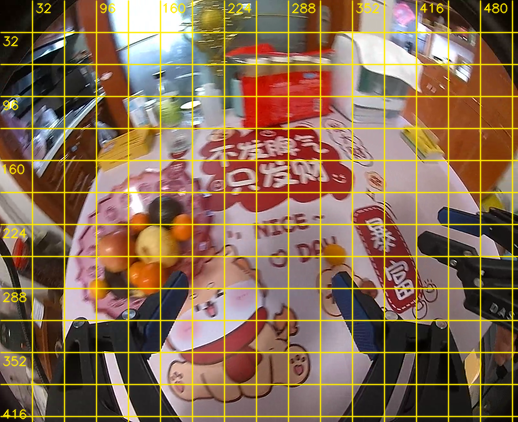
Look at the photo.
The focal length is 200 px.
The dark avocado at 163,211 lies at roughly 28.6 cm from the camera.
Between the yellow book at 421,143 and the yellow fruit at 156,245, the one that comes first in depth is the yellow fruit.
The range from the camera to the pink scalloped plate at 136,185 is 33.7 cm.
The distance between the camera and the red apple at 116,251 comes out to 23.5 cm.
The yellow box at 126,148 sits 44.4 cm from the camera.
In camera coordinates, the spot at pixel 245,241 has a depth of 32.4 cm.
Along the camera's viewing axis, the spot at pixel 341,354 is 21.6 cm out.
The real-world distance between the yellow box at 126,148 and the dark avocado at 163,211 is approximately 33.0 cm.
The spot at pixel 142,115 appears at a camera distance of 49.8 cm.
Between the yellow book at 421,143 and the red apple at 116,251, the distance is 76.2 cm.
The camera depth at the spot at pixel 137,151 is 46.2 cm.
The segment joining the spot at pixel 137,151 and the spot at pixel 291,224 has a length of 46.4 cm.
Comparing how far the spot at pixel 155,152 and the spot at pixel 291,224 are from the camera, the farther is the spot at pixel 155,152.
